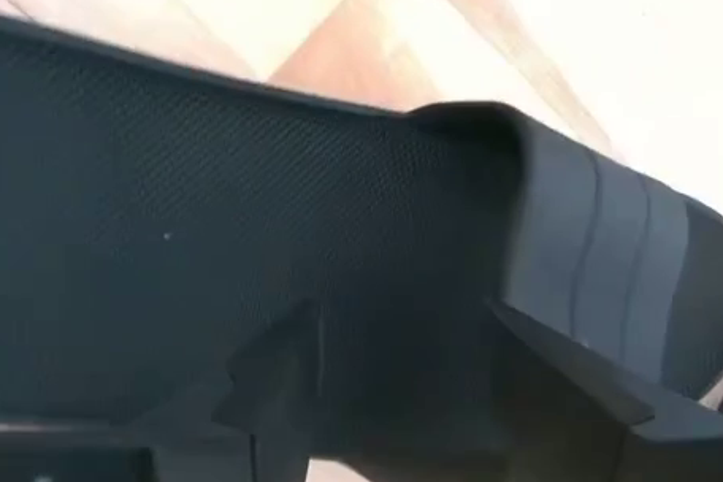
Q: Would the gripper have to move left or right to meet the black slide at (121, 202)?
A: left
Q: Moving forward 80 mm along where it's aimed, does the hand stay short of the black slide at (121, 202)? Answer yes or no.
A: no
